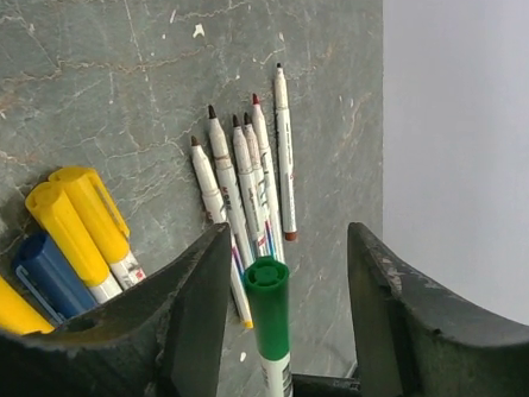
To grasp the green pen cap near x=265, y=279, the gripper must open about 11 millimetres.
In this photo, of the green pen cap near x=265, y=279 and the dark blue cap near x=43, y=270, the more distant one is the dark blue cap.
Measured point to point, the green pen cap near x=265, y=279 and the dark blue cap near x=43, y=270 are 77 millimetres apart.
